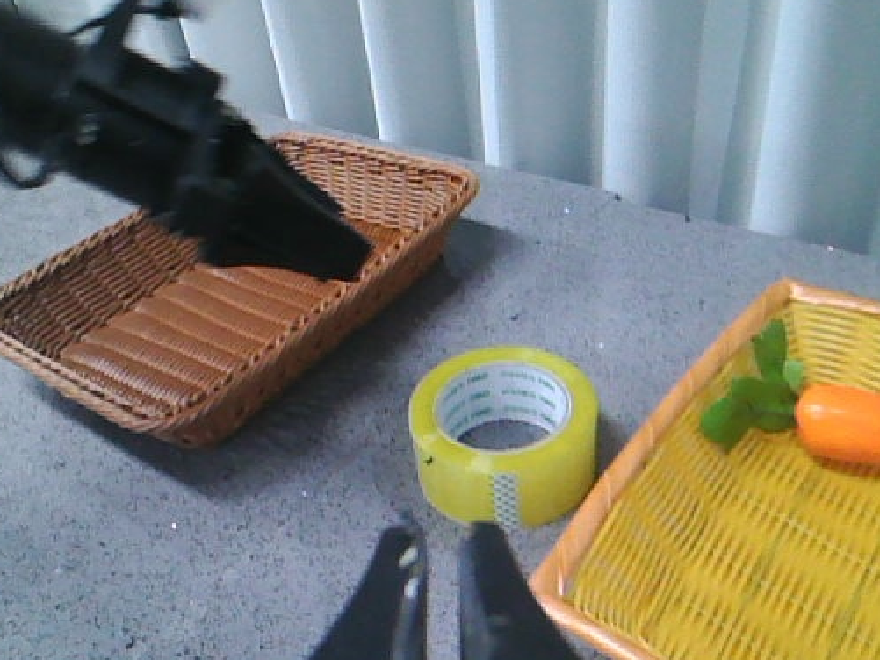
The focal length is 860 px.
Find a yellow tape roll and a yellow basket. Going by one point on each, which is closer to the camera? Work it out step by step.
Yellow tape roll: pixel (522, 485), depth ≈ 47.0 cm
Yellow basket: pixel (796, 594), depth ≈ 42.3 cm
Comparison: 42.3 < 47.0
Answer: yellow basket
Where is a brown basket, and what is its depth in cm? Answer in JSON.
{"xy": [171, 344], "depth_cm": 64.8}
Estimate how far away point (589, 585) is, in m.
0.390
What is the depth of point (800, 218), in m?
0.691
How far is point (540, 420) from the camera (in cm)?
55.1
